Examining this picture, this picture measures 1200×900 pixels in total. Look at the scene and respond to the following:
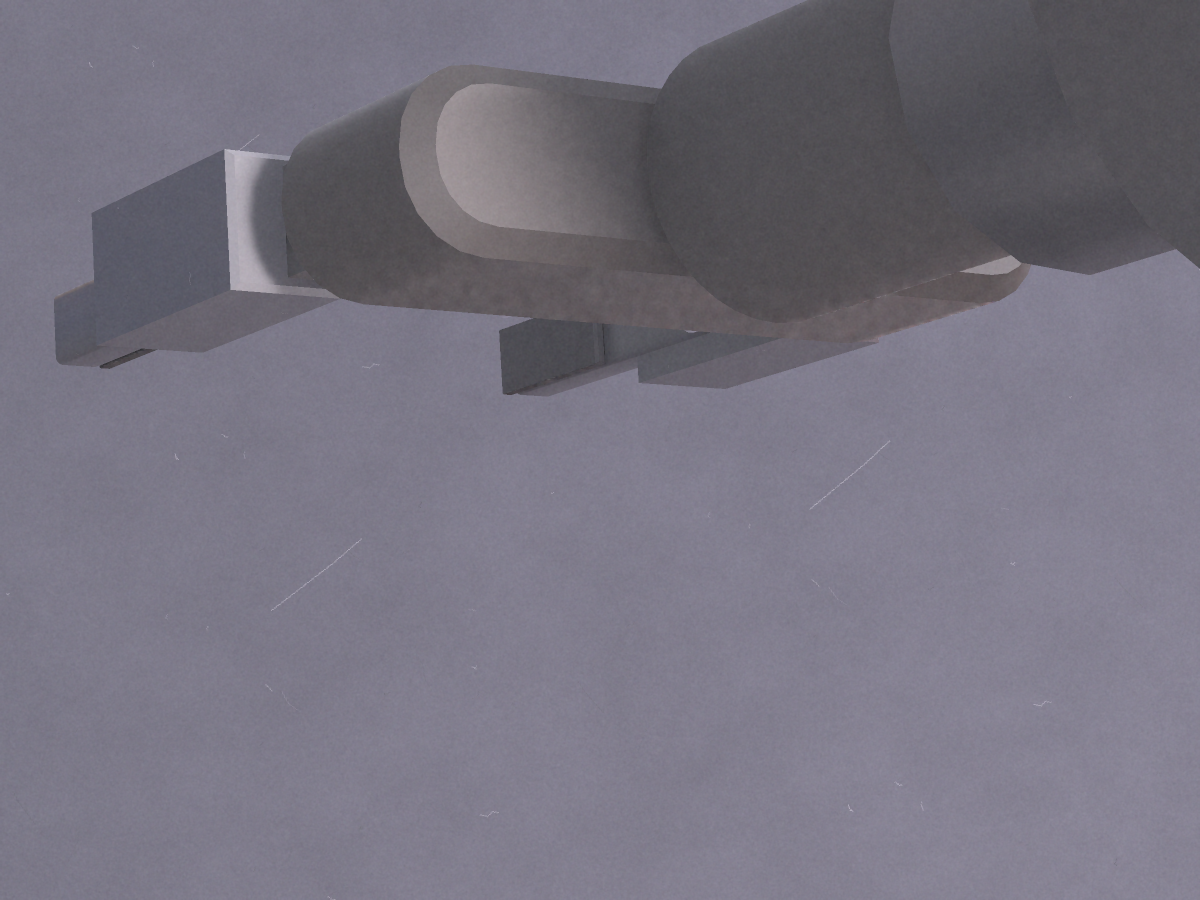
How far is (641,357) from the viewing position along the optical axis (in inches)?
23.28

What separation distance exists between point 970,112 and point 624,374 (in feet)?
4.153

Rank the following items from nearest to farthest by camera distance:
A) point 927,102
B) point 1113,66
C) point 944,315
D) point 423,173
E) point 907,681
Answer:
1. point 1113,66
2. point 927,102
3. point 423,173
4. point 944,315
5. point 907,681

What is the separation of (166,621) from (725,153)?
1155 millimetres

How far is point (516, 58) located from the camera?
71.34 inches

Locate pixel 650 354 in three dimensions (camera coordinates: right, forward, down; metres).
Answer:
(0.008, 0.589, -0.016)

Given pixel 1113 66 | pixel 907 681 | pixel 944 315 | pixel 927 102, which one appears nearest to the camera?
pixel 1113 66

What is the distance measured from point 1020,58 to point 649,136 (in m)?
0.081

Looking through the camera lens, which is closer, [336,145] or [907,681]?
[336,145]

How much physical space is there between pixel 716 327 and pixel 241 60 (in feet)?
4.269

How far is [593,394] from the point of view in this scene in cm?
168.5

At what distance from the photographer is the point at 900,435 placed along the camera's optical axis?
167.5 cm

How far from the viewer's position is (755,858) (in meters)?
1.537

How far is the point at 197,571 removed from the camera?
5.312 ft

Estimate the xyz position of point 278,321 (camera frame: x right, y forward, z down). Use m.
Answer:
(-0.047, 0.525, -0.019)

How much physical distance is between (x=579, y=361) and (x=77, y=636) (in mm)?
1027

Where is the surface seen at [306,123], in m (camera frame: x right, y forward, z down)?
(-0.147, 1.782, -0.163)

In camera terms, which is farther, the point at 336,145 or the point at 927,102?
the point at 336,145

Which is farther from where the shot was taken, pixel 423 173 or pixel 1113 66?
pixel 423 173

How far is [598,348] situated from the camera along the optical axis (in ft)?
1.959

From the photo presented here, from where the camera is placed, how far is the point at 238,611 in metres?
1.607

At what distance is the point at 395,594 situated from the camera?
1.614 meters

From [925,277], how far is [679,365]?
0.378 feet
